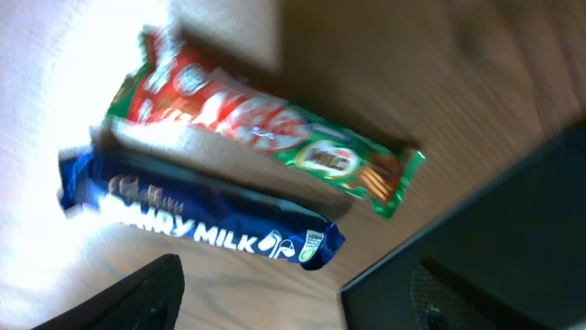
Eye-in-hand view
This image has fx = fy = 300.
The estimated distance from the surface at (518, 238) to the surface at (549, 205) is 2.2 cm.
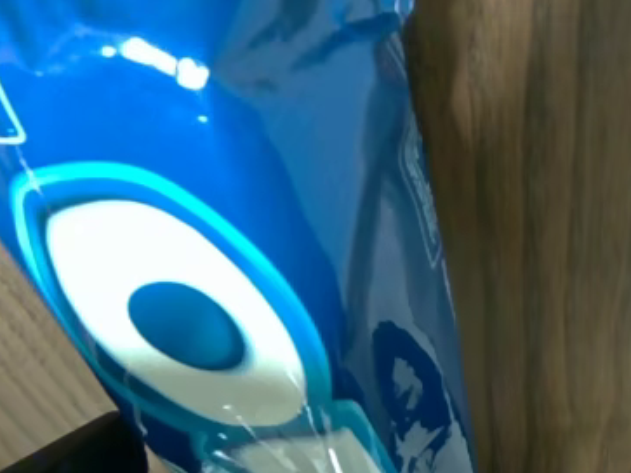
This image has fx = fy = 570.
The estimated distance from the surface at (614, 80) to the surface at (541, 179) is 2.0 cm.
